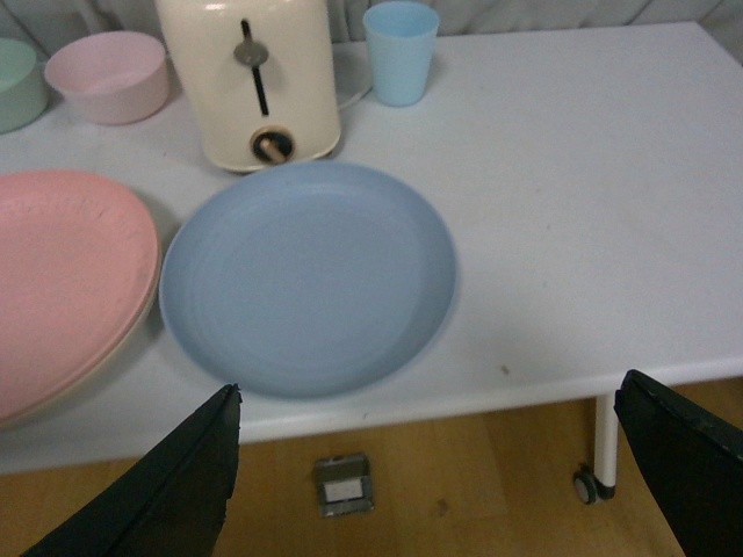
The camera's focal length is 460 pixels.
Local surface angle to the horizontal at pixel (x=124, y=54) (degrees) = 64
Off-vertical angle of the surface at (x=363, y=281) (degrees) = 88
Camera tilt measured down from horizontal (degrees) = 55
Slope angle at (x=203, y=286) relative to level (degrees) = 27
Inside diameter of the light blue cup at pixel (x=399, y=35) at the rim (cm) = 7
